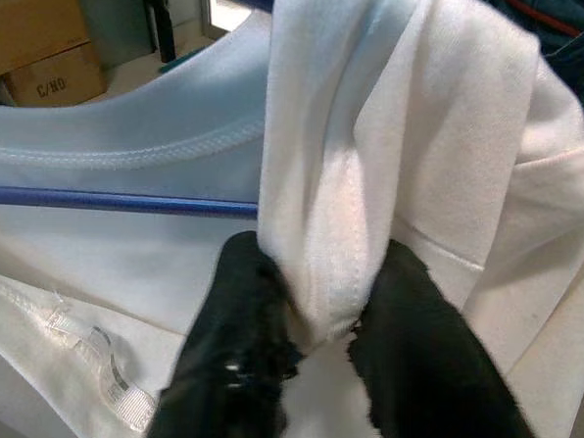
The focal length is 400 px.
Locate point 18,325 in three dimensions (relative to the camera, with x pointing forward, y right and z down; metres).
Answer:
(0.172, -0.121, 0.047)

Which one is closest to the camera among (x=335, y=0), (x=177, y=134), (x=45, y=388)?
(x=335, y=0)

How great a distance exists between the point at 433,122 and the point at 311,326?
0.049 m

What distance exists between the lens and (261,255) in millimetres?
74

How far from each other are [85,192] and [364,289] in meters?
0.091

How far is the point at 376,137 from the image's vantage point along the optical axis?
0.241ft

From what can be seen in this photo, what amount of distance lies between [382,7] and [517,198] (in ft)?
0.204

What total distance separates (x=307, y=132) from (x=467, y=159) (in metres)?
0.037

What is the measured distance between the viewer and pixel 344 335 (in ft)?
0.257

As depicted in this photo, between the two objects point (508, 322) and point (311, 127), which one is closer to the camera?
point (311, 127)

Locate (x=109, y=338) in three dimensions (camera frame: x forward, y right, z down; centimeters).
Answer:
(17.1, -8.0, 5.2)

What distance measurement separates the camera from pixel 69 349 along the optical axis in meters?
0.173

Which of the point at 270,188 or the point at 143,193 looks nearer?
the point at 270,188

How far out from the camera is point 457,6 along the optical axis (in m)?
0.070

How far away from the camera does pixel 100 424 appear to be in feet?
0.567

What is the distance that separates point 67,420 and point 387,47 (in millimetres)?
195

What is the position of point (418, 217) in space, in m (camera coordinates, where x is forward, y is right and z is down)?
(0.094, 0.030, 0.000)

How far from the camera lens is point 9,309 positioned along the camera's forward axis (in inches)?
6.76

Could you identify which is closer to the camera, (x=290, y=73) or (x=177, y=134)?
(x=290, y=73)

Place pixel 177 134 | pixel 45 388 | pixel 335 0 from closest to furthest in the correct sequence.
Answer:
pixel 335 0 < pixel 177 134 < pixel 45 388

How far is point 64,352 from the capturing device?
173 millimetres

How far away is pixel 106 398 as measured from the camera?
17.3 centimetres

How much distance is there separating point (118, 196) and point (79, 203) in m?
0.014
